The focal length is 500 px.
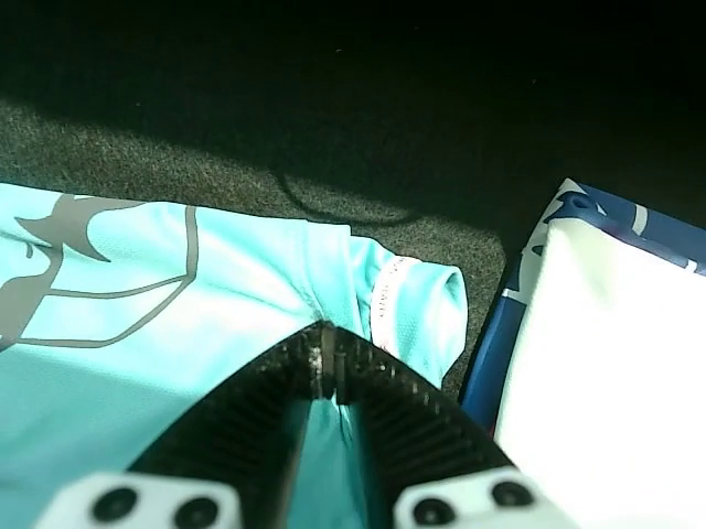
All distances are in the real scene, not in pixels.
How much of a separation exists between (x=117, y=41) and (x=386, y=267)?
0.505 feet

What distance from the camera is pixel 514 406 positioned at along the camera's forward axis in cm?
19.0

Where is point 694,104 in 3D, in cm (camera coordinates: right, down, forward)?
(16.4, -7.3, 23.7)

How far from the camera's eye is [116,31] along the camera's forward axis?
221 millimetres

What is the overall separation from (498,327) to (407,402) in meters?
0.13

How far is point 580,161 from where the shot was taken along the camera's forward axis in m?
0.23

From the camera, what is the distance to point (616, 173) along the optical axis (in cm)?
23.4

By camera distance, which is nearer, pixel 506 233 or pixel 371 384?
pixel 371 384

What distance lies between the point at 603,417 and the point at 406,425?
0.417 ft

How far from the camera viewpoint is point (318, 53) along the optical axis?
0.23 meters

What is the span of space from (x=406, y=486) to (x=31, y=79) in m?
0.23

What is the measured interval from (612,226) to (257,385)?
0.555 feet

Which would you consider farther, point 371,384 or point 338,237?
point 338,237

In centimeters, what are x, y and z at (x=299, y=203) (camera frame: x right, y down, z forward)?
(-2.2, -2.5, 22.5)

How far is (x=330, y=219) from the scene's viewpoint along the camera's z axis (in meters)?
0.23

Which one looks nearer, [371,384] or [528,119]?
[371,384]

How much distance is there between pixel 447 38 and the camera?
0.23 metres

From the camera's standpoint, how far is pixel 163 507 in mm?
72

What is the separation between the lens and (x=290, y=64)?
8.85 inches

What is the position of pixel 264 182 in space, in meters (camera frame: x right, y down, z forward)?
(-0.037, -0.034, 0.224)

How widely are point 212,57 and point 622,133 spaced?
0.19m
